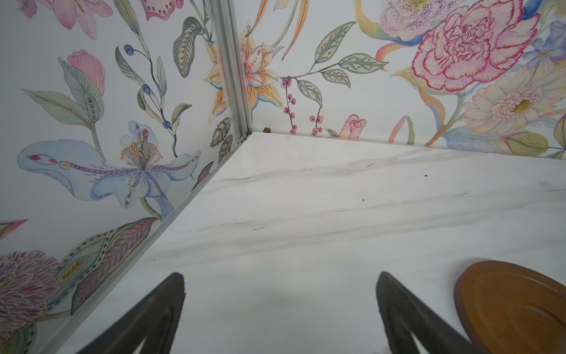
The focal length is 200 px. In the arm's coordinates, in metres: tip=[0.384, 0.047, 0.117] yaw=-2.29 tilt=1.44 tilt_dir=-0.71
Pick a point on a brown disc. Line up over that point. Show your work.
Brown disc: at (510, 301)
Where the gripper would land: below the picture
Gap right in the picture ≈ 0.196 m
Gap up in the picture ≈ 0.032 m
Picture right, in the arm's axes = (cos(yaw), sin(yaw)) = (cos(-2.29), sin(-2.29)) = (-0.659, -0.752)
Picture up, in the arm's axes = (-sin(yaw), cos(yaw)) = (0.752, -0.659)
Move = gap right × picture right + gap up × picture up = 0.196 × (-0.659, -0.752) + 0.032 × (0.752, -0.659) = (-0.105, -0.168) m
New position = tip + move = (0.384, 0.047) + (-0.105, -0.168) = (0.279, -0.121) m
Distance to move = √((-0.105)² + (-0.168)²) = 0.198 m
Lined up before moving (within 0.02 m)? 0.198 ≥ 0.02, so no
